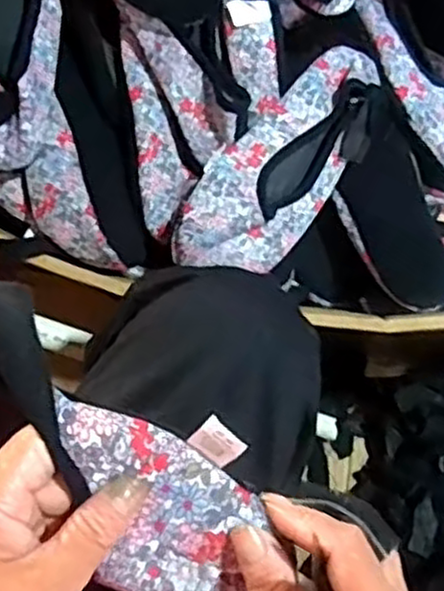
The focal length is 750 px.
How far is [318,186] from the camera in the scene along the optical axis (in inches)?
25.72

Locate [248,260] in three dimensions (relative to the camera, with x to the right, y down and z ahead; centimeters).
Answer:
(2.3, -3.0, 63.2)

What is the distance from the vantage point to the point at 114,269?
2.031 feet

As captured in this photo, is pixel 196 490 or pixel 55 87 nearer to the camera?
pixel 196 490

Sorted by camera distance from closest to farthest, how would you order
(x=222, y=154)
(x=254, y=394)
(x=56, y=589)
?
(x=56, y=589)
(x=254, y=394)
(x=222, y=154)

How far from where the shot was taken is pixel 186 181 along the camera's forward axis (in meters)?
0.66

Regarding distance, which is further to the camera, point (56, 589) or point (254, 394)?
point (254, 394)

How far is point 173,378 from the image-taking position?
0.41m

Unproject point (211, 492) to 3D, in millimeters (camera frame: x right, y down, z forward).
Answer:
(-5, 88, 335)

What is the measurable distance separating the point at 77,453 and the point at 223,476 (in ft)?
0.21

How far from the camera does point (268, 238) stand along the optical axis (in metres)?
0.64

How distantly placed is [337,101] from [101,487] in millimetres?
437

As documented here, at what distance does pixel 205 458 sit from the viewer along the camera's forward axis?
33.9cm

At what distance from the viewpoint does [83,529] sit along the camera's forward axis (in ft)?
1.04

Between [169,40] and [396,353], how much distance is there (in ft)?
1.31

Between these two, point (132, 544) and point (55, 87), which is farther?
point (55, 87)

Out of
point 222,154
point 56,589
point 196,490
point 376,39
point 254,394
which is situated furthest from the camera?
point 376,39

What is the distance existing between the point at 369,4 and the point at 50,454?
1.860 ft

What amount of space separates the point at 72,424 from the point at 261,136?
1.212 feet

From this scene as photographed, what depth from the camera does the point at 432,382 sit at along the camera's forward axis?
768 mm

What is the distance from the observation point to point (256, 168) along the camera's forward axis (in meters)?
0.62

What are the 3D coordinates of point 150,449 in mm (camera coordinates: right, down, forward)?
(-32, 68, 333)
